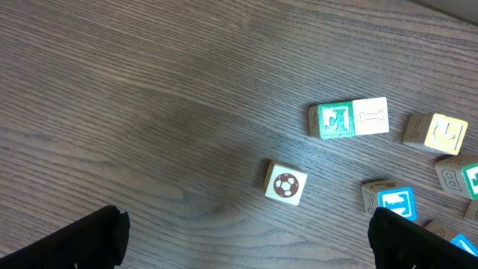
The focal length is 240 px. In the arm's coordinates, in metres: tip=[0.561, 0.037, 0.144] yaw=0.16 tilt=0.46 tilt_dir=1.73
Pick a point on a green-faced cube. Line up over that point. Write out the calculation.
Green-faced cube: pixel (457, 169)
Spot straight below the gripper: (238, 168)
Offset right in the picture ≈ 0.194 m
Offset up in the picture ≈ 0.006 m
Picture right, in the arm's axes = (cos(yaw), sin(yaw)) = (cos(0.16), sin(0.16)) = (0.987, 0.159)
Picture up, in the arm's axes = (-sin(yaw), cos(yaw)) = (-0.159, 0.987)
Move = offset right × picture right + offset up × picture up = 0.194 × (0.987, 0.159) + 0.006 × (-0.159, 0.987) = (0.191, 0.037) m
Target = tip + move = (0.561, 0.037) + (0.191, 0.037) = (0.752, 0.074) m
Distance to move = √(0.191² + 0.037²) = 0.195 m
Already lined up (within 0.02 m)? 0.195 ≥ 0.02, so no
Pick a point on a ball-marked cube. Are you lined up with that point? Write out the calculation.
Ball-marked cube: pixel (284, 182)
Spot straight below the gripper: (238, 168)
Offset right in the picture ≈ 0.040 m
Offset up in the picture ≈ -0.007 m
Picture right, in the arm's axes = (cos(yaw), sin(yaw)) = (cos(0.16), sin(0.16)) = (0.987, 0.159)
Picture up, in the arm's axes = (-sin(yaw), cos(yaw)) = (-0.159, 0.987)
Move = offset right × picture right + offset up × picture up = 0.040 × (0.987, 0.159) + (-0.007) × (-0.159, 0.987) = (0.041, -0.001) m
Target = tip + move = (0.561, 0.037) + (0.041, -0.001) = (0.602, 0.036) m
Distance to move = √(0.041² + (-0.001)²) = 0.041 m
Lined up (within 0.02 m)? 0.041 ≥ 0.02, so no
